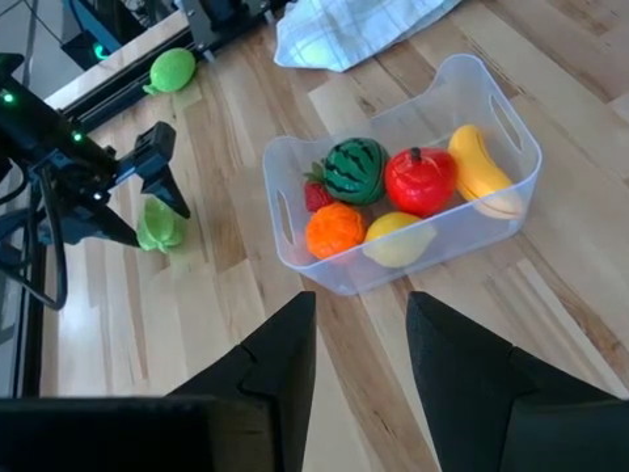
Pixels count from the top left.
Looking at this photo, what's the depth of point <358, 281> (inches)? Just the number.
13.4
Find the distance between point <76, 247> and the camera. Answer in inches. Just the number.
21.7
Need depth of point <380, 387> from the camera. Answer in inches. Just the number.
12.6
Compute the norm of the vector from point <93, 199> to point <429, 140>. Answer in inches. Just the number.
12.3
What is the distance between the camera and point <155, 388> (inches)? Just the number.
15.9
